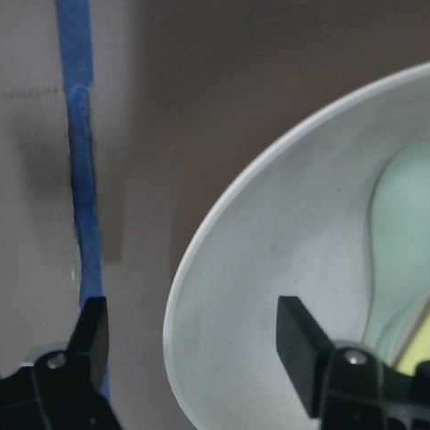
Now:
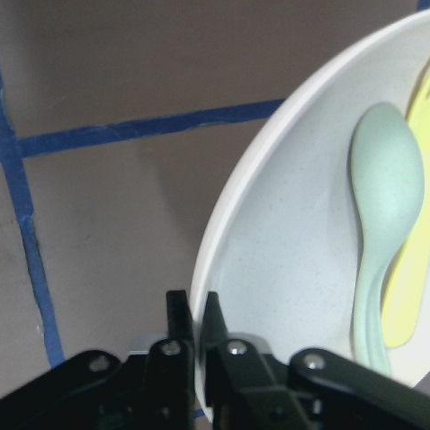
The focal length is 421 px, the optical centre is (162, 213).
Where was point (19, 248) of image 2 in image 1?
[61, 141]
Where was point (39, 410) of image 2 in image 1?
on the gripper
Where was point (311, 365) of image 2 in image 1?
on the gripper
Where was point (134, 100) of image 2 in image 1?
out of view
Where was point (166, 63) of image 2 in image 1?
out of view
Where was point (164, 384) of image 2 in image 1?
on the gripper
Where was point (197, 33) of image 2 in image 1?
out of view
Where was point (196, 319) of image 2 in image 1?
moved
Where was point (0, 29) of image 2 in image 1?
out of view
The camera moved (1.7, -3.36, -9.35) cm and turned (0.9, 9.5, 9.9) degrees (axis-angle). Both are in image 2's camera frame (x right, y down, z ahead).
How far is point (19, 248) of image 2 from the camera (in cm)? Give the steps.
Same point in image 1: (61, 141)
Lens distortion: small
With the camera's turn undone = (61, 141) rotated by (-0.9, -9.5, -9.9) degrees = (-27, 169)
Parallax in y = 169 - 248 = -79 px
Pixels from centre = 169 - 213 = -44 px
Depth = (focal length * move down - pixels from centre * move ahead) / parallax = (421 * (-3.36) - (-44) * (-9.35)) / (-79) = (-1414.56 - 411.4) / (-79) = -1825.96 / (-79) = 23.1 cm
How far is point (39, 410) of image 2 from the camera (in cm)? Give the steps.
Same point in image 1: it moves with the camera, so can't triangulate
Depth by eye: about 8.9 cm
